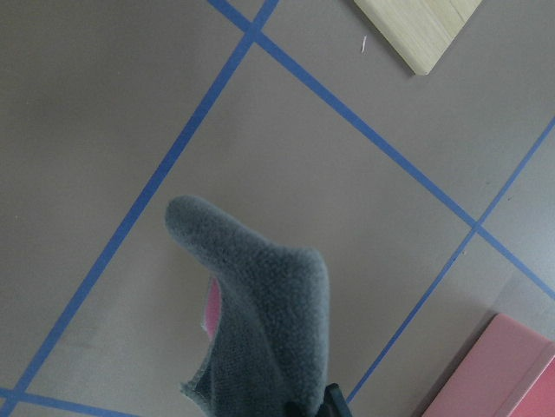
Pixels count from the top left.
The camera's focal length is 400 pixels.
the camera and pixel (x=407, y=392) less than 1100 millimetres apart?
yes

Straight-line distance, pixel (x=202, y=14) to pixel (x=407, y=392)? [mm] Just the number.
583

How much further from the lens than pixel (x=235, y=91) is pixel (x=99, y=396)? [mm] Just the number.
55

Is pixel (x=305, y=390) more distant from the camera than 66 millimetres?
yes

